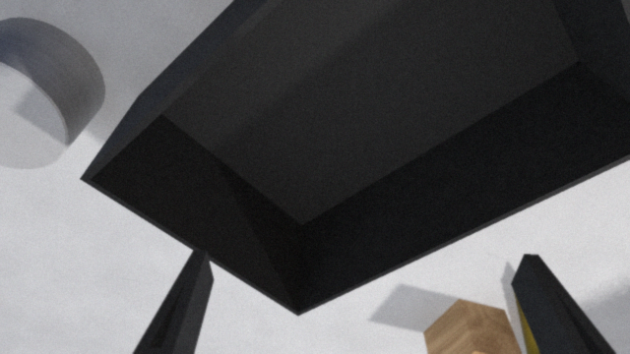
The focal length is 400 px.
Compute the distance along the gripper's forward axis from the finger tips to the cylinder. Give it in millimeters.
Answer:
57 millimetres
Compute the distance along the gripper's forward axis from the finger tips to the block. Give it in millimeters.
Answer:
82 millimetres
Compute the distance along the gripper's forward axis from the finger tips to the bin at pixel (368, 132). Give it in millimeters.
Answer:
95 millimetres
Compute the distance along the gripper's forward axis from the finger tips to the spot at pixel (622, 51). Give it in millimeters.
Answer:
47 millimetres
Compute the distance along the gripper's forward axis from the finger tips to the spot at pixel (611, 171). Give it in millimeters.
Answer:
102 millimetres
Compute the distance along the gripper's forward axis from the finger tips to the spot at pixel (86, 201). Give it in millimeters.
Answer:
97 millimetres
